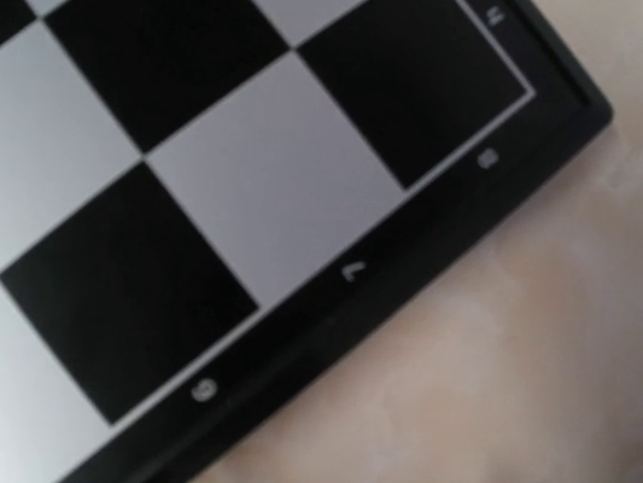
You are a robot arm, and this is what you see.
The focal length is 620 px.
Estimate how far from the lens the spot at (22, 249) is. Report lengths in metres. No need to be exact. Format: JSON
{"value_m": 0.09}
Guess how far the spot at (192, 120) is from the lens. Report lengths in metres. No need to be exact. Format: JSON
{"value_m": 0.10}
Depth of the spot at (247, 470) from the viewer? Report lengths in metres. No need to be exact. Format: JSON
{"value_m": 0.11}
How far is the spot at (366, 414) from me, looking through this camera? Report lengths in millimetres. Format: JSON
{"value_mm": 118}
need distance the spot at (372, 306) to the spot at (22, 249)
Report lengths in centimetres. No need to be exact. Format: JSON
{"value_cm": 6}
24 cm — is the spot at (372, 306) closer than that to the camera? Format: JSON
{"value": true}
